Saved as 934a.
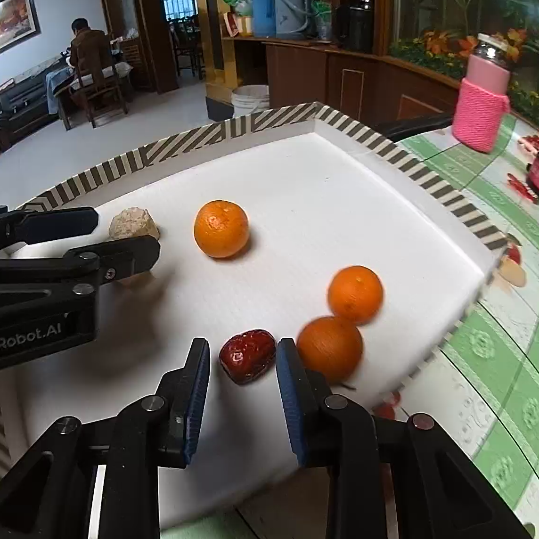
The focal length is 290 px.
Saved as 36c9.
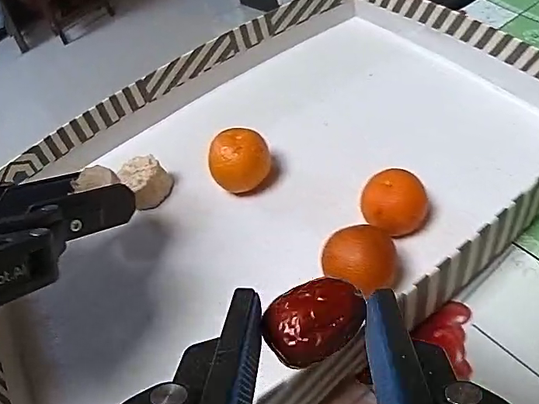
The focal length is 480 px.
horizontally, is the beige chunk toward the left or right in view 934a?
Left.
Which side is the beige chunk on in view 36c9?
Left.
